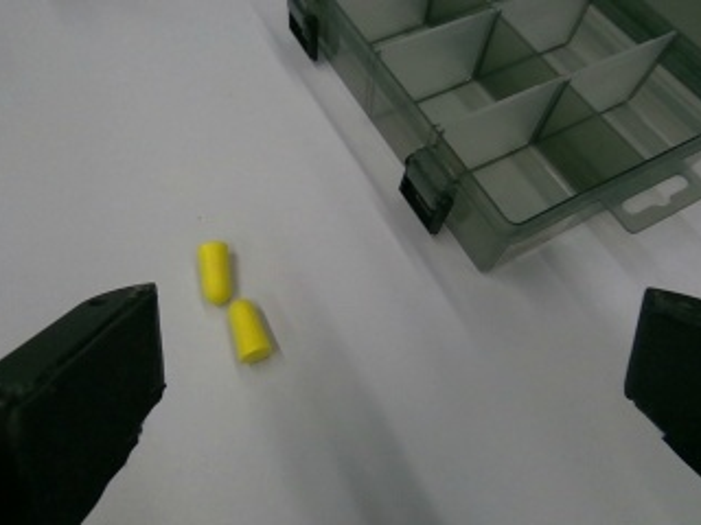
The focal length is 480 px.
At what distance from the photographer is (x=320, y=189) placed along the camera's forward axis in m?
0.219

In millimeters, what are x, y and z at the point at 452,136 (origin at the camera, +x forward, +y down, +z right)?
(189, -50, 40)

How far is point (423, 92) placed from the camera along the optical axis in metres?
0.237

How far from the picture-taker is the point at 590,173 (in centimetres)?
20.6

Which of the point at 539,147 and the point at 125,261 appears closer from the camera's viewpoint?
the point at 125,261

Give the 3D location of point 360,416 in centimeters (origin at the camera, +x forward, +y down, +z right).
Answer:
(17.6, 5.7, 0.4)

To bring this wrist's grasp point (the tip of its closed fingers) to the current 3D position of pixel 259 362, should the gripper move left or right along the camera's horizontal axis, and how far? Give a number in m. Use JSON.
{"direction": "left", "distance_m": 0.043}

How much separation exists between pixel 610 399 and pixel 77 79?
0.290 meters

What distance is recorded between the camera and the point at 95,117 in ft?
0.769

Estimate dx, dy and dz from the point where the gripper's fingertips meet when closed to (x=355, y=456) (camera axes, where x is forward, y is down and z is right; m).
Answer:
(0.057, 0.063, -0.006)

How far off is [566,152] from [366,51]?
99 mm

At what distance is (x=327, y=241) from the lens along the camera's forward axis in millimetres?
207

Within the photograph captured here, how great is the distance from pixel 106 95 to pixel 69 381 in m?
0.223

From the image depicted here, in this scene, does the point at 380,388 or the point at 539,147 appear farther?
the point at 539,147

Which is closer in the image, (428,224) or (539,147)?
(428,224)

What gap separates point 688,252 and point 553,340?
79 millimetres

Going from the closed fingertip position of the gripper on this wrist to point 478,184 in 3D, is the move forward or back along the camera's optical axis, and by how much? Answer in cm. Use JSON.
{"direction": "forward", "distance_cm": 5.7}

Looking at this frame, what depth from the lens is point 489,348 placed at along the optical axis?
18.8 centimetres

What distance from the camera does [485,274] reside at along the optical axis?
0.202 m

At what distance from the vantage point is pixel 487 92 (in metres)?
0.243

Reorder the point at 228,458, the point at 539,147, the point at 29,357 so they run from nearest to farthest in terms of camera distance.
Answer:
1. the point at 29,357
2. the point at 228,458
3. the point at 539,147

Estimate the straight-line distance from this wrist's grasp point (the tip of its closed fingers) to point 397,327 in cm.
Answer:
8.2

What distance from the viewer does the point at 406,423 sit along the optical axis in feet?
0.574

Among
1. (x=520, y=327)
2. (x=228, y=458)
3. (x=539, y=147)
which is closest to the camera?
(x=228, y=458)

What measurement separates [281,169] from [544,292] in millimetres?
129

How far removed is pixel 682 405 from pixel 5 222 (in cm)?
24.8

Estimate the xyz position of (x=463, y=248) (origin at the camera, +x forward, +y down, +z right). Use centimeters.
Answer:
(20.5, -0.6, 4.8)
